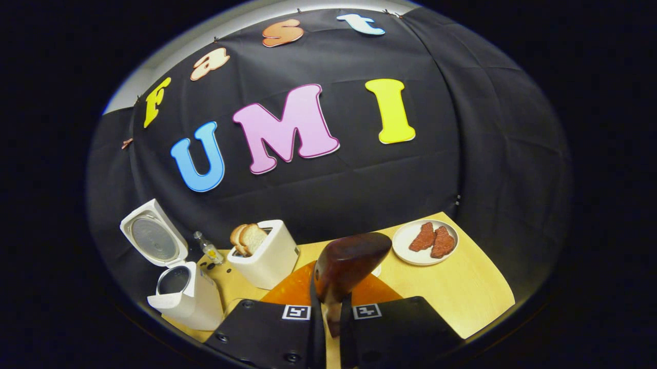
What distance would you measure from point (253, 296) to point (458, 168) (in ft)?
3.43

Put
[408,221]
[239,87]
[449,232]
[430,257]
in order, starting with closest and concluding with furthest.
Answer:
[430,257], [449,232], [239,87], [408,221]

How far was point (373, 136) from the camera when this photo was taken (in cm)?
58.0

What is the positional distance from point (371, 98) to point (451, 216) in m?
0.79

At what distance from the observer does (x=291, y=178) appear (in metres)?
0.62

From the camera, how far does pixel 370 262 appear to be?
0.06m

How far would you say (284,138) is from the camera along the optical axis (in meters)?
0.57

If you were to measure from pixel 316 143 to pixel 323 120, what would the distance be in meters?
0.10

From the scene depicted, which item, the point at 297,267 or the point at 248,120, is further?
the point at 248,120

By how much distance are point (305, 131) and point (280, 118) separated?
0.374 feet

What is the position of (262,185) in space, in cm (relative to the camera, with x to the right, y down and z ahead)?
(-27.3, -1.6, 62.5)

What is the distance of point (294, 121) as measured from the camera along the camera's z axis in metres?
0.55

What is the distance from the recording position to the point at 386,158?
2.000ft

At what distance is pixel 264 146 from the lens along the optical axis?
57.8 centimetres

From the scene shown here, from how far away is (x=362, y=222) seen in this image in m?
0.70

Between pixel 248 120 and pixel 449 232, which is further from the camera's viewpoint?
pixel 248 120

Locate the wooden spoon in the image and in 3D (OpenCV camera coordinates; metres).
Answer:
(349, 264), at (0.008, 0.037, 0.064)

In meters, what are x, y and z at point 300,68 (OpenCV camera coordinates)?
(-0.116, -0.539, 0.476)
